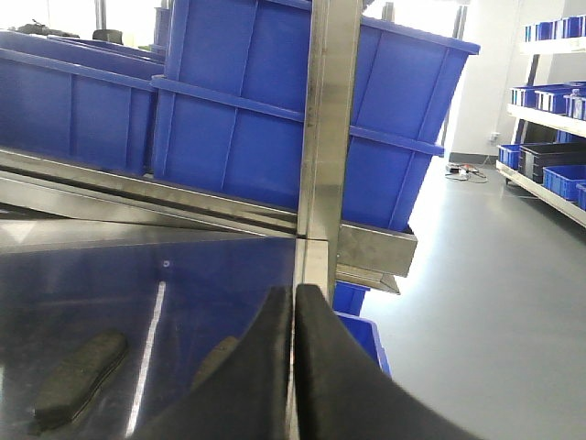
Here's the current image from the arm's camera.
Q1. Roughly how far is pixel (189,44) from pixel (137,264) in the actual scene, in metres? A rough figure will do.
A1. 0.35 metres

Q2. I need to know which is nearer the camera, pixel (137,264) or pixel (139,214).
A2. pixel (137,264)

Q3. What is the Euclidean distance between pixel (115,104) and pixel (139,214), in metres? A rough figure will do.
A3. 0.21 metres

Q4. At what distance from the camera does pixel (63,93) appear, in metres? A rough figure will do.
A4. 0.77 metres

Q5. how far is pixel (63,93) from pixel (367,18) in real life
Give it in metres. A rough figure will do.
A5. 0.51 metres

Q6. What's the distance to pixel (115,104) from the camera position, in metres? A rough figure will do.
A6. 0.77 metres

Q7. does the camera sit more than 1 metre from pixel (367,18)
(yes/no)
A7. no

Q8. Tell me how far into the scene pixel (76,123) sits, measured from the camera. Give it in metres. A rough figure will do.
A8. 0.79 metres

